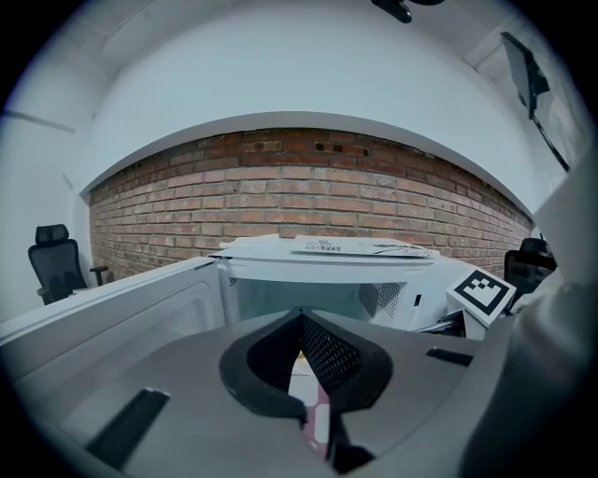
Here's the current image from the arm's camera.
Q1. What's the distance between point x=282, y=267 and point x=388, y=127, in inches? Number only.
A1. 23

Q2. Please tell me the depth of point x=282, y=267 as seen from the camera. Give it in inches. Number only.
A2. 7

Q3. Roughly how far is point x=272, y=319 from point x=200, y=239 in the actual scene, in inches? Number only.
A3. 25

